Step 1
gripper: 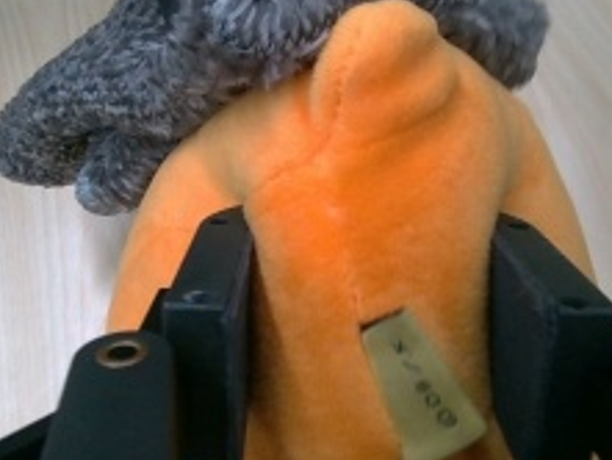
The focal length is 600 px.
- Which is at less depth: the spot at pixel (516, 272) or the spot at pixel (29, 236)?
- the spot at pixel (516, 272)
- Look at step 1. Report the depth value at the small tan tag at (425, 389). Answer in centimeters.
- 8.3 centimeters
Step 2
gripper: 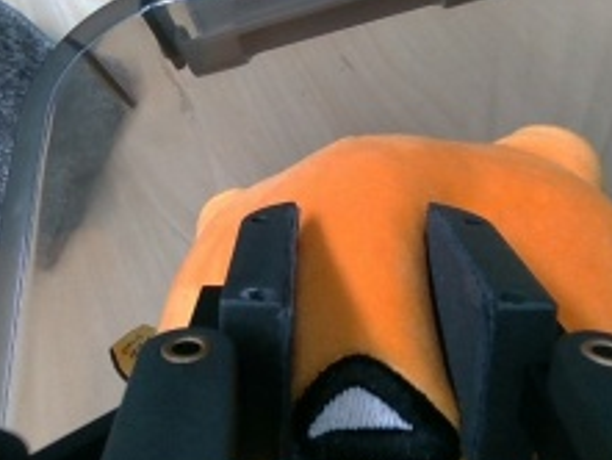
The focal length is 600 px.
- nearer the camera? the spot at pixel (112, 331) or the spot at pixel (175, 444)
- the spot at pixel (175, 444)
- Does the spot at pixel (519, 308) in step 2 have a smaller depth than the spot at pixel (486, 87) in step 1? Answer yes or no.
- yes
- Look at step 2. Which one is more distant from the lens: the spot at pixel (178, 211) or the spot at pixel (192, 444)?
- the spot at pixel (178, 211)
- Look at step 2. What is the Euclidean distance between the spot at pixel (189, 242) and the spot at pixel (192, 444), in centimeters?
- 22.7 centimeters
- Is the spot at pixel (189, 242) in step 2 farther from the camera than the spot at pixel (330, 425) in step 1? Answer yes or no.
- yes
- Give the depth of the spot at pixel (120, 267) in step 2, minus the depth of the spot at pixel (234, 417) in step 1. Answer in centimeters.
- 20.8 centimeters
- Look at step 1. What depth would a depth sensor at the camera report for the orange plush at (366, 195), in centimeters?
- 8.5 centimeters
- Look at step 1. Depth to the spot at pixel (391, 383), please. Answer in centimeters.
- 8.3 centimeters
